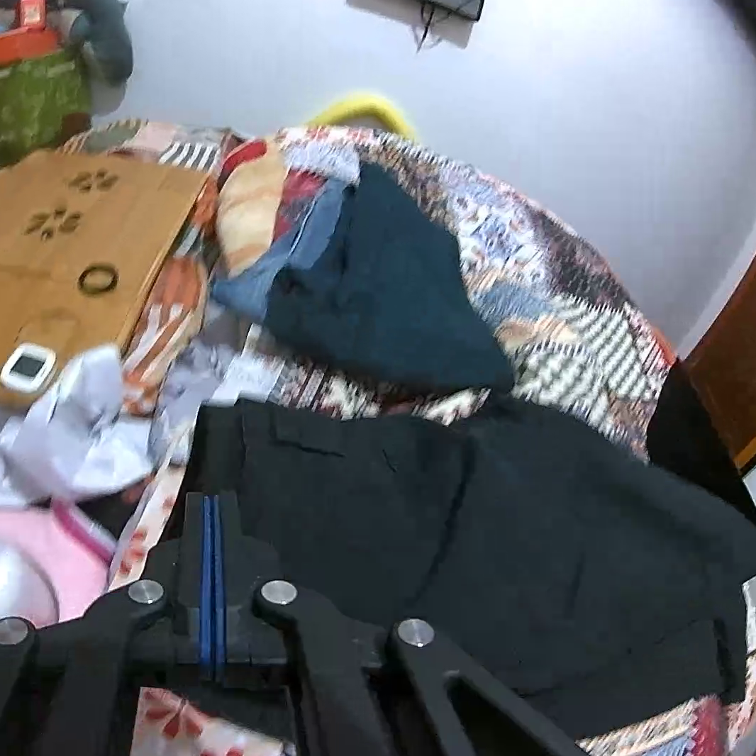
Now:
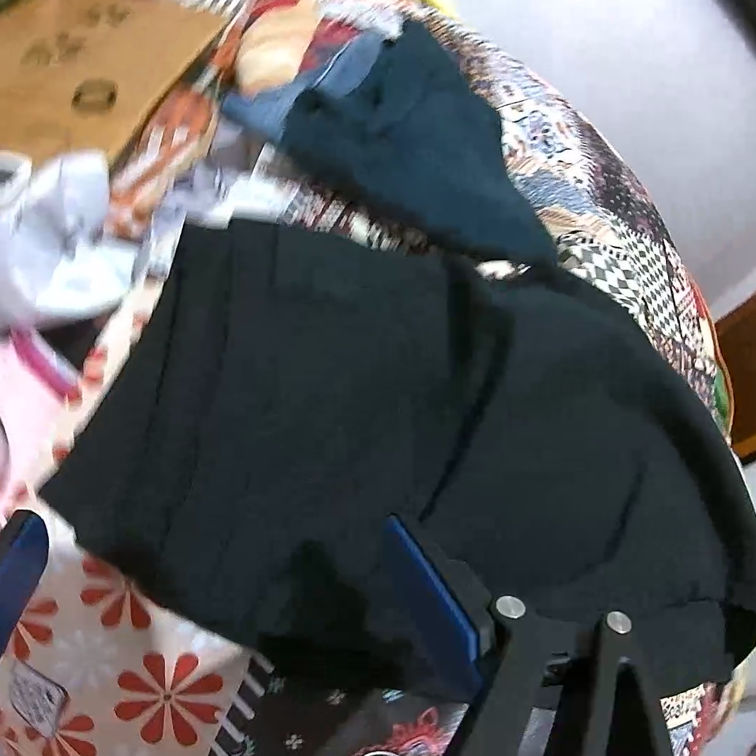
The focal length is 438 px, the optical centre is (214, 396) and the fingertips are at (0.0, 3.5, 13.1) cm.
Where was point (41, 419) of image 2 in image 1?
[87, 581]
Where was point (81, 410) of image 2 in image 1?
[131, 576]
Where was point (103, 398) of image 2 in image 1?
[146, 565]
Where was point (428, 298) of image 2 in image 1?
[401, 447]
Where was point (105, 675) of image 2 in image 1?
out of view
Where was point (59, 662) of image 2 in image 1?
out of view
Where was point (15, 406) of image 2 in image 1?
[62, 570]
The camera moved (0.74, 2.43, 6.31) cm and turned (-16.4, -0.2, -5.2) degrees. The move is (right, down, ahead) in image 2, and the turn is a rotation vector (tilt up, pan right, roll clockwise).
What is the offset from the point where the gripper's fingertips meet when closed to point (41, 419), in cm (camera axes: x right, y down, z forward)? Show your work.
In image 1: (87, 581)
Lens distortion: too large to triangulate
Depth ≈ 27.7 cm
Right of the camera ≈ -11.6 cm
Down from the camera ≈ 1.5 cm
Offset = (right, down, depth) - fingertips = (-11.6, 1.5, 27.7) - (0.0, 3.5, 13.1) = (-11.6, -2.0, 14.6) cm
Between the fingers? no
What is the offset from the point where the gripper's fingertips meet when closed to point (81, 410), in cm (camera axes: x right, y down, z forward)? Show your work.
In image 1: (131, 576)
Lens distortion: too large to triangulate
Depth ≈ 19.9 cm
Right of the camera ≈ -6.2 cm
Down from the camera ≈ 0.7 cm
Offset = (right, down, depth) - fingertips = (-6.2, 0.7, 19.9) - (0.0, 3.5, 13.1) = (-6.2, -2.8, 6.8) cm
Between the fingers? no
